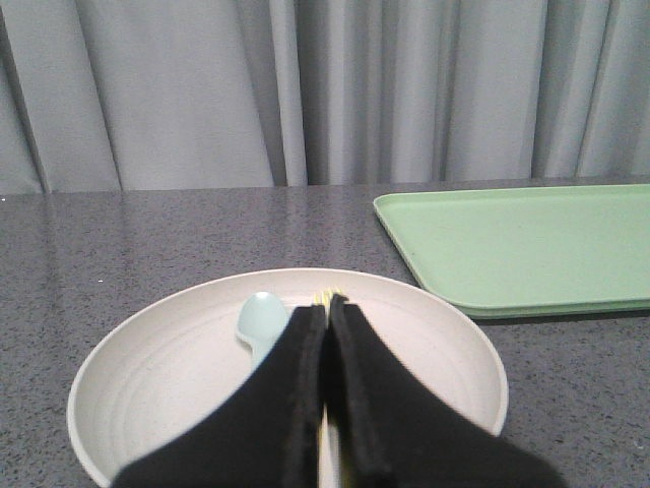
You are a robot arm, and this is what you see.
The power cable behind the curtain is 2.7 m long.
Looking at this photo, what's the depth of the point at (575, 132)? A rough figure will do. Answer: Approximately 0.68 m.
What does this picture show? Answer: A dark gripper reaches over a round white dish holding a pale green utensil and something yellow, with a green tray behind it on a dark speckled surface and a grey curtain at the back.
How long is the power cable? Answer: The power cable is 2.7 m long.
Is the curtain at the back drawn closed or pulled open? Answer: Drawn closed
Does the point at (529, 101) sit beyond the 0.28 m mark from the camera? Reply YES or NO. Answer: YES.
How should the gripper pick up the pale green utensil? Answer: Close the jaws gently around its narrow handle and lift it straight up, without pushing on the dish.
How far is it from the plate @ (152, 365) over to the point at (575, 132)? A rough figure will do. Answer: Approximately 0.62 m.
